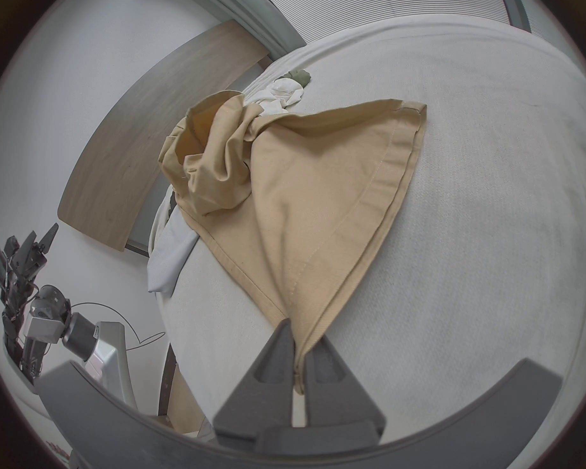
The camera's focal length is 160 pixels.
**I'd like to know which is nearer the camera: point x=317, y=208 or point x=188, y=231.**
point x=317, y=208

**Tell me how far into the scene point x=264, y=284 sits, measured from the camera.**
4.9 in

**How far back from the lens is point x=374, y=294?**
3.5 in

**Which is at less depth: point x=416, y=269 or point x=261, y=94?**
point x=416, y=269

